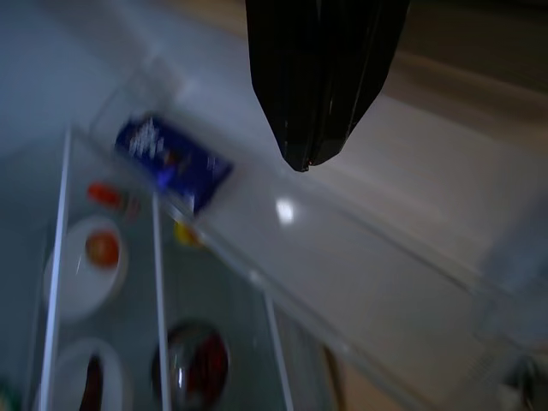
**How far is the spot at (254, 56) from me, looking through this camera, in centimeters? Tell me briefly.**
Measured from the camera, the spot at (254, 56) is 7.1 cm away.

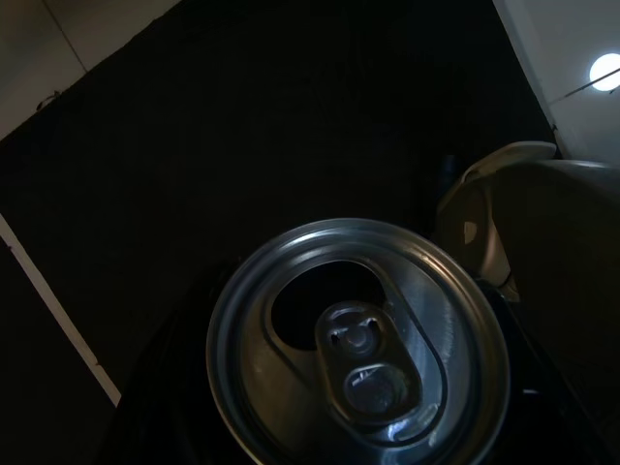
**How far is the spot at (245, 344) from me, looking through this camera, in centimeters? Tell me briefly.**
Measured from the camera, the spot at (245, 344) is 7.0 cm away.

